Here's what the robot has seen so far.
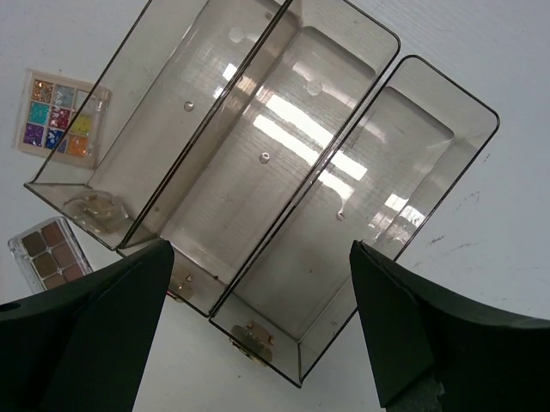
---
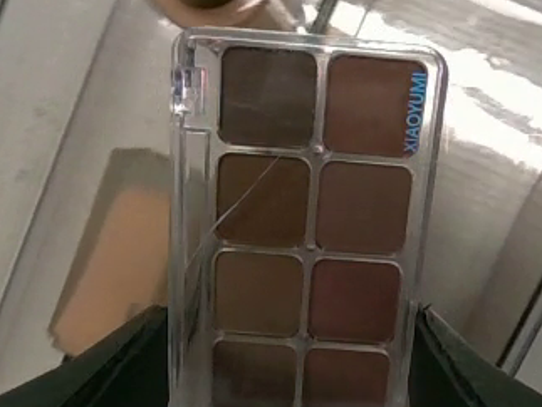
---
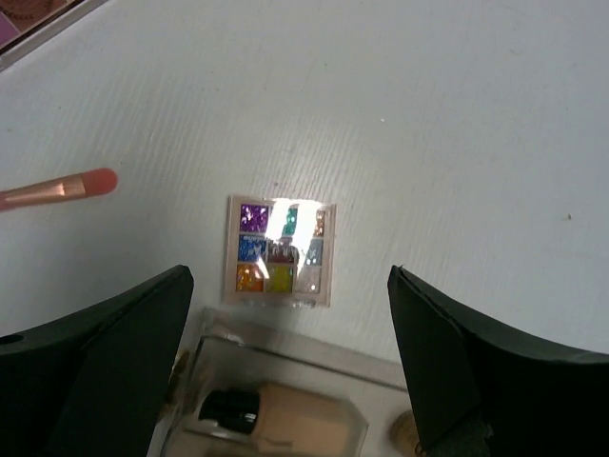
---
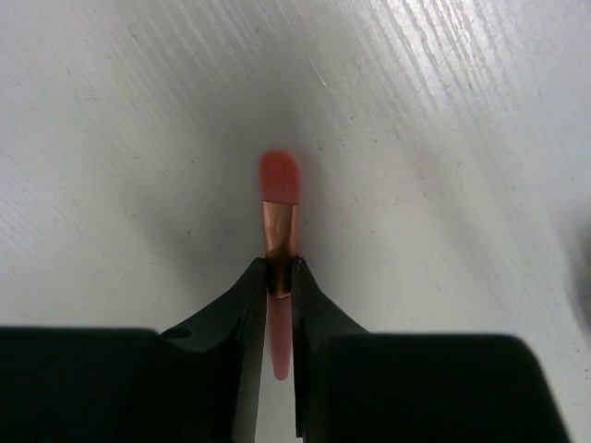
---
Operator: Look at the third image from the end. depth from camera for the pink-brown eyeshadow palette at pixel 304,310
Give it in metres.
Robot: 0.140 m
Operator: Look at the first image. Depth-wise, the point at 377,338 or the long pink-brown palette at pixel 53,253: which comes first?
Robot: the point at 377,338
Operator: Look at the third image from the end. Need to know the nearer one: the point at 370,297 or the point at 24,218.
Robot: the point at 370,297
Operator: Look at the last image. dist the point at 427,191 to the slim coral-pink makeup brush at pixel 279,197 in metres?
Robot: 0.052 m
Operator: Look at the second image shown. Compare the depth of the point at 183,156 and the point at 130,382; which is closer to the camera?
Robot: the point at 130,382
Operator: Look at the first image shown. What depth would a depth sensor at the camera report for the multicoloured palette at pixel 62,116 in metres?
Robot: 0.291 m
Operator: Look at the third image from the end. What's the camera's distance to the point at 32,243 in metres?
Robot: 0.245 m
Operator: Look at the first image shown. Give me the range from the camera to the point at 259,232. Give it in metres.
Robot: 0.291 m
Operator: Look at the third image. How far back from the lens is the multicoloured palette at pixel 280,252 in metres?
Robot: 0.248 m
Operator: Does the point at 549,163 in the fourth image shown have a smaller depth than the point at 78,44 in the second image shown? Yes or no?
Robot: yes
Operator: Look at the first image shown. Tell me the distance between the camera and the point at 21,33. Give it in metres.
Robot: 0.292 m
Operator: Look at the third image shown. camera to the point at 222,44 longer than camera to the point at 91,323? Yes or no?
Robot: yes
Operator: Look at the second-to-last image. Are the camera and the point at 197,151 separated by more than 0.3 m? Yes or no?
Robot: no
